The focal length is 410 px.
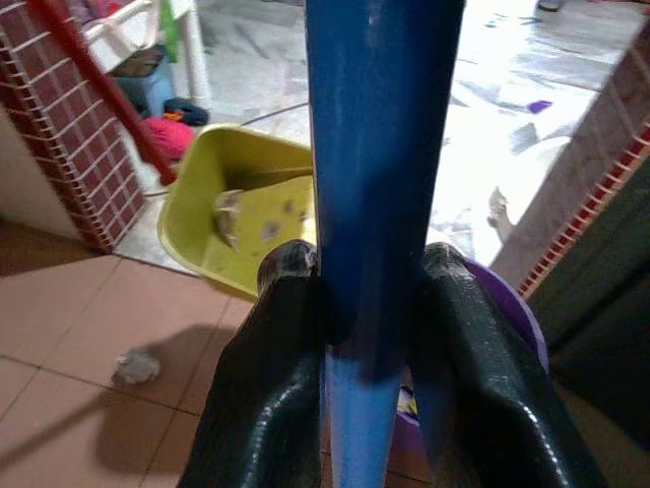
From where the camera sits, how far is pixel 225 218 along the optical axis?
64.3cm

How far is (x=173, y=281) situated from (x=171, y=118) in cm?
61.0

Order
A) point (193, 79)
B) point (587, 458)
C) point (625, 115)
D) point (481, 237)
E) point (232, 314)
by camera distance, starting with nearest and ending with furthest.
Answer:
point (587, 458) < point (625, 115) < point (232, 314) < point (481, 237) < point (193, 79)

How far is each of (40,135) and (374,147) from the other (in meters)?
0.887

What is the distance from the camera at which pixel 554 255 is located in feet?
2.256

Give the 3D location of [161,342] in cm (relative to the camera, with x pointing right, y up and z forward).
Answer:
(-34.1, -21.9, 87.2)

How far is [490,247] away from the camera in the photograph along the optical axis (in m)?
1.075

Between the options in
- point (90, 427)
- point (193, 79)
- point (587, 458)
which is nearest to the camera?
point (587, 458)

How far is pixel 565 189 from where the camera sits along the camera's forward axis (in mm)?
683

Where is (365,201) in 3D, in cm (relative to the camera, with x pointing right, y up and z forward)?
(0.7, 0.6, 6.5)

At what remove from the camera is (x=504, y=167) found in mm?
1305

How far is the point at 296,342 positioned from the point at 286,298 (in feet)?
0.034

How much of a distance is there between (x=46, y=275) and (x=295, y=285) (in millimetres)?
1096

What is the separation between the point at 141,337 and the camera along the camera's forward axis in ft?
2.873

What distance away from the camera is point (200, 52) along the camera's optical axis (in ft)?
4.217

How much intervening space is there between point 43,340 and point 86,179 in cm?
34.8

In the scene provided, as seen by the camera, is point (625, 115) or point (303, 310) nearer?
point (303, 310)

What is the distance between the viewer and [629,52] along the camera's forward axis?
584 millimetres

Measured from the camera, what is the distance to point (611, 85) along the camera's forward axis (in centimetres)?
61.0

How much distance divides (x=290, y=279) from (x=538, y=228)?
2.581ft

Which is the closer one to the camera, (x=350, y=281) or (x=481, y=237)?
(x=350, y=281)

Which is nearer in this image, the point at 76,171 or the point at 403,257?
the point at 403,257

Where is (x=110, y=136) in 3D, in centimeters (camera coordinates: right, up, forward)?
(-47.1, 22.5, 91.3)
